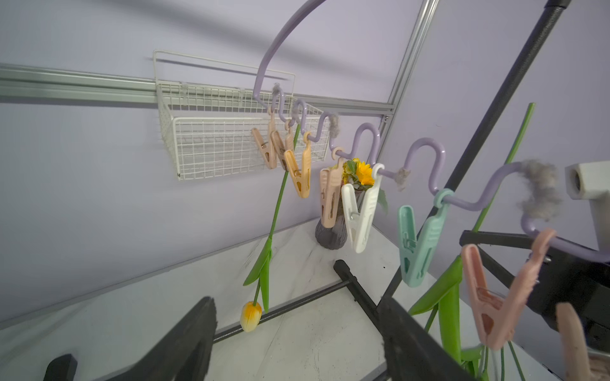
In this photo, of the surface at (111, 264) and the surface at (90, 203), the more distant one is the surface at (111, 264).
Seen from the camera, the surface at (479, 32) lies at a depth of 0.55 m.
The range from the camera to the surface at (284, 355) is 0.42 m.
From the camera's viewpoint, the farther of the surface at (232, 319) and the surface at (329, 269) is the surface at (329, 269).
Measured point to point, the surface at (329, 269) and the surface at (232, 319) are 0.28 m apart.
